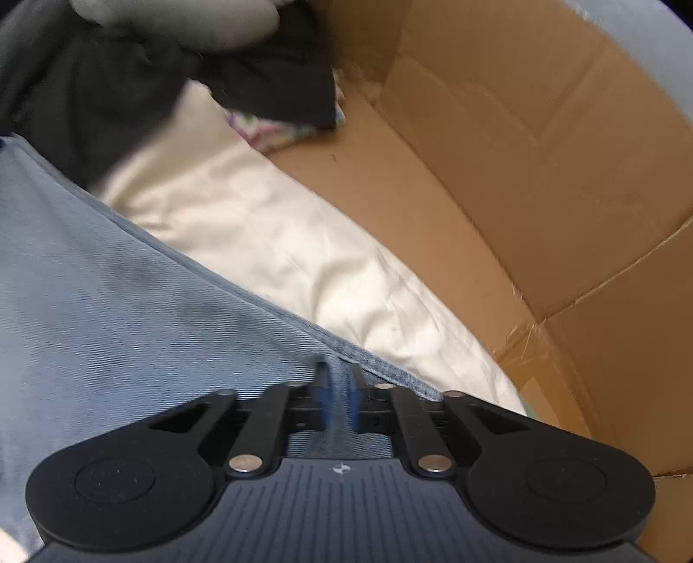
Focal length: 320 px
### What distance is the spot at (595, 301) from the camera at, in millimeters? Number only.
206

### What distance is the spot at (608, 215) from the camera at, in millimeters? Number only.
172

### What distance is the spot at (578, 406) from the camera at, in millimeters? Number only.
237

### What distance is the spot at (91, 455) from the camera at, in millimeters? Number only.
48

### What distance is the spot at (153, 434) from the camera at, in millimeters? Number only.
62

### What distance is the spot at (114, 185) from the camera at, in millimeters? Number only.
174

